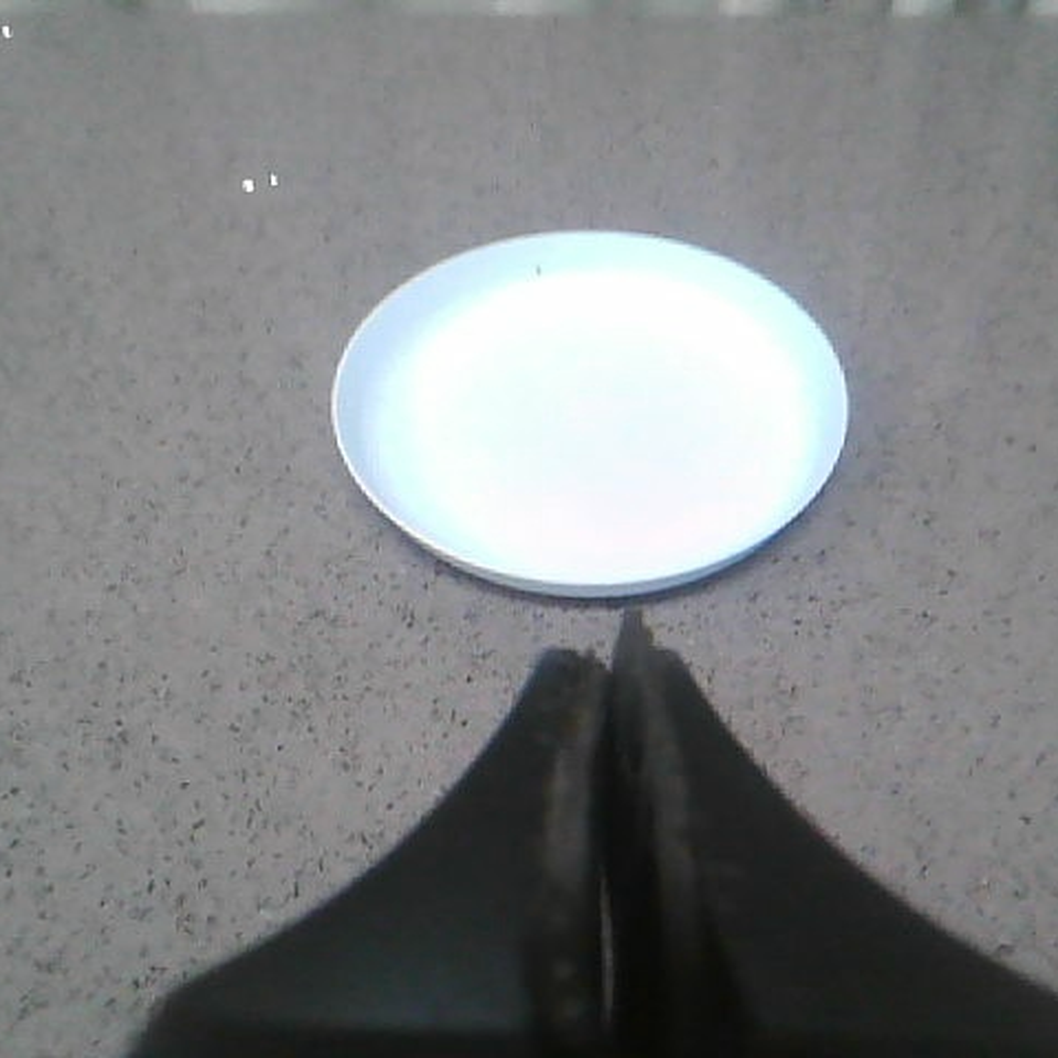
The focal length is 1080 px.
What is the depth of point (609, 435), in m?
0.402
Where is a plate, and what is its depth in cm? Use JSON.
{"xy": [591, 413], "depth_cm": 41.0}
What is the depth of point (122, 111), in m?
0.557
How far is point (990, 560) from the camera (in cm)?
36.5
